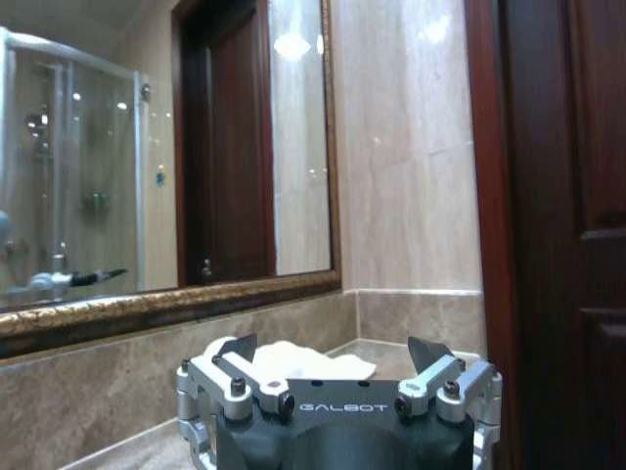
> Am I right that the surface at column 558, row 434 is closer to the camera than the towel at column 311, row 361, or not?
No
> Note to self: check how much farther the surface at column 67, row 56 is from the camera than the surface at column 243, row 240. [m]
0.35 meters
> Length of the straight line joining the towel at column 311, row 361 and the surface at column 69, row 34? [m]
1.96 meters
> What's the camera's distance to the surface at column 128, row 201? [m]
2.02 meters
> Estimate depth: the surface at column 340, row 338. [m]
0.94 meters
> Checking: how far is the surface at column 200, row 37 from my camera right now? [m]
1.77 meters
> Tell me the distance between the camera and the surface at column 69, row 34. [m]
1.67 meters
